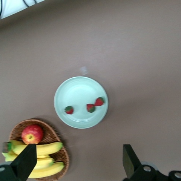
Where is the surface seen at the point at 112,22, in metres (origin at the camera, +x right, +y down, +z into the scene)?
(0.078, -0.240, 0.516)

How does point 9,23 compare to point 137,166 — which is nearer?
point 137,166

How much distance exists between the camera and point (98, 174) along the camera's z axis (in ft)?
1.973

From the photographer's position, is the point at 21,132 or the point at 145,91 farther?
the point at 21,132

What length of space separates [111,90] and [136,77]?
10.3 centimetres

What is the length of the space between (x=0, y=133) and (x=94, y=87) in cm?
45.4

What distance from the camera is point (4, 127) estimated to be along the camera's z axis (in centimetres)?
61.2

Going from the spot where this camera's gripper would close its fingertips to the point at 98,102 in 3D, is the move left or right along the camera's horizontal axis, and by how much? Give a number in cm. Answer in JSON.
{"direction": "right", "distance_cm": 4.2}

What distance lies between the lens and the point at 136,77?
1.754 ft

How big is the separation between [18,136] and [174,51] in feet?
2.208

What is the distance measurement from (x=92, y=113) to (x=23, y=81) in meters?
0.299

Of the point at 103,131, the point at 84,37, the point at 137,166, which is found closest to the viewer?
the point at 137,166

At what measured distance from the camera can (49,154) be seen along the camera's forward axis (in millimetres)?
592

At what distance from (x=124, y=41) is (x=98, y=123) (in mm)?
320

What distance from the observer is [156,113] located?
1.787 feet

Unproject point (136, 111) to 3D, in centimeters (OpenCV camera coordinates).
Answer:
(17.6, 7.9, 55.1)

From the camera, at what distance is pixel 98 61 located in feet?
1.769

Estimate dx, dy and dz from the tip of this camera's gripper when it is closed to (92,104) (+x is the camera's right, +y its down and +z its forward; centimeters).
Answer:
(1.9, -1.1, 38.2)

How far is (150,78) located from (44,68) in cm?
40.0

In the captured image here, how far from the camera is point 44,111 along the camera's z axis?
586 mm

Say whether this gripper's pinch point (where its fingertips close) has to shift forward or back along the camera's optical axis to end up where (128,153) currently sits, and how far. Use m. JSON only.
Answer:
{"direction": "back", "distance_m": 0.035}

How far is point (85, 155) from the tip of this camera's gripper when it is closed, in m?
0.478

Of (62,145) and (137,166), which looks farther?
(62,145)

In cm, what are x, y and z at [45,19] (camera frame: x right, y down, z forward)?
(-16.4, -26.2, 53.6)

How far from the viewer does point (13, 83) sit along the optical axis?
58.2 cm

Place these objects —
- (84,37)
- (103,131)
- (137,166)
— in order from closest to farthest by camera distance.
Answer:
(137,166) → (84,37) → (103,131)

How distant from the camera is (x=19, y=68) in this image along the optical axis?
570mm
